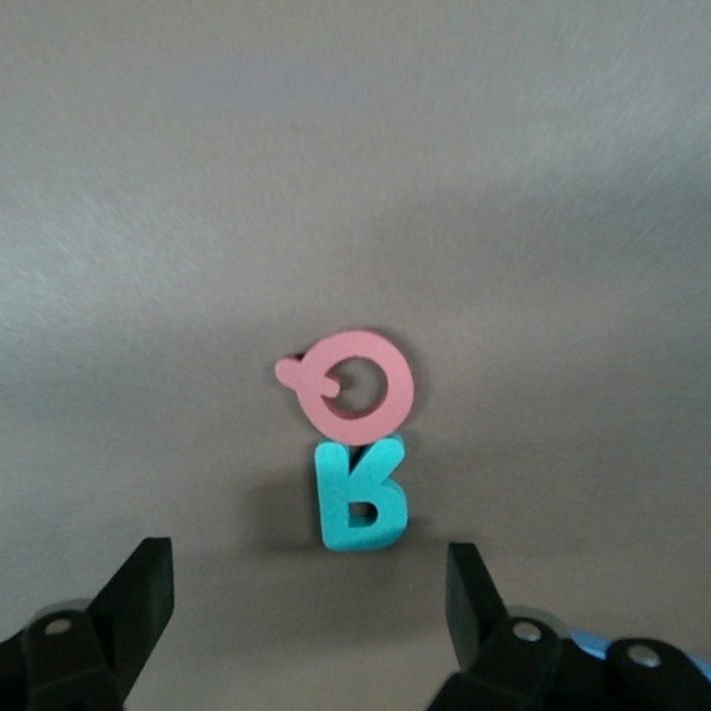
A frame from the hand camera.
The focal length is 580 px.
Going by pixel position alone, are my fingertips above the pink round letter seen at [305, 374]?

No.

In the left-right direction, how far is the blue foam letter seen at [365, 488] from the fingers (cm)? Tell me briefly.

I'd say 1.6 centimeters to the right.

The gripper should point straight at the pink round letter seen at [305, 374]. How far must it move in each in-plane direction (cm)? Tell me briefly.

0.1 centimeters to the left and 5.9 centimeters up.

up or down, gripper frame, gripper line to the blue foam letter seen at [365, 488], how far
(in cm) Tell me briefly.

Moving 2.6 centimeters up aligns it.

